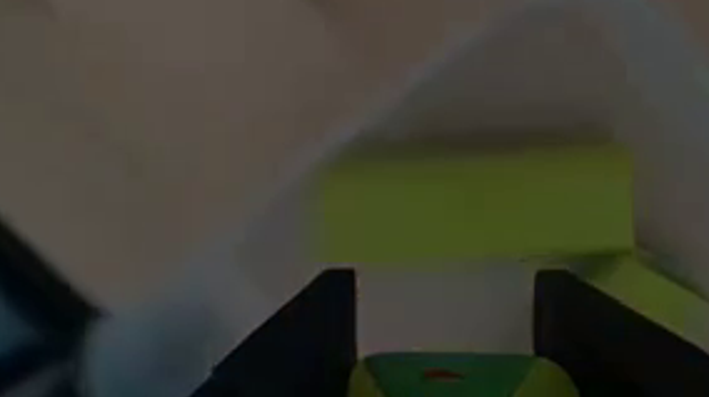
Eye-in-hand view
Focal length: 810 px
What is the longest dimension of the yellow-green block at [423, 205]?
6.7 cm
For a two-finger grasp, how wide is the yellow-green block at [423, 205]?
2.3 cm
